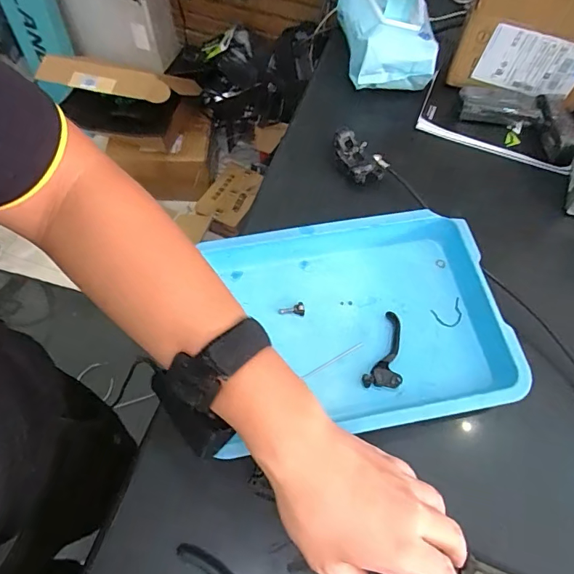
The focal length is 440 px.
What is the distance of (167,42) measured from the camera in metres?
1.512

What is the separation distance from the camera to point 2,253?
5.051 ft

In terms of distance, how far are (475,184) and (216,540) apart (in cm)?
59.4

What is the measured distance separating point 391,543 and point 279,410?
3.96 inches

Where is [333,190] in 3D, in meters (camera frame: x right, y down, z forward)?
(0.077, -0.158, 0.714)

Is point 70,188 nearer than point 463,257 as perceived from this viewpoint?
Yes

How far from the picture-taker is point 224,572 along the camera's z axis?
377 mm

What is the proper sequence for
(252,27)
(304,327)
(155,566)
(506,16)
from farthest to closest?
1. (252,27)
2. (506,16)
3. (304,327)
4. (155,566)

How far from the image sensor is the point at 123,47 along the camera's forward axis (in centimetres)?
139.7

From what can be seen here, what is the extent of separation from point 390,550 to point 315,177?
564 mm

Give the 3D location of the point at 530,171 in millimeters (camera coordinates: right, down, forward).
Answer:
(342, -161, 610)

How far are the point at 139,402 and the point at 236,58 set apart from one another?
3.569 ft

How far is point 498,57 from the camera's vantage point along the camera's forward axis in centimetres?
59.1

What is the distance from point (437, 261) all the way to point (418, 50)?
0.303 meters

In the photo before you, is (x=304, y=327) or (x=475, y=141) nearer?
(x=304, y=327)

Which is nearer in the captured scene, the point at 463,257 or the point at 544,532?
the point at 463,257

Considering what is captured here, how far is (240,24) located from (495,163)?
112.2cm

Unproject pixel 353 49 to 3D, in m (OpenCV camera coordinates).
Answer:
(0.092, -0.329, 0.601)

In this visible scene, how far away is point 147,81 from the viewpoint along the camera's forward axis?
123.5cm

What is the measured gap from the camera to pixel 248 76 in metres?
1.380

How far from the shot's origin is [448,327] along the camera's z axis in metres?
0.481

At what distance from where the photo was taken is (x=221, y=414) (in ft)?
0.885

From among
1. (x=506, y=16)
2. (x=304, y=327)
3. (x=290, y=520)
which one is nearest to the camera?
(x=290, y=520)
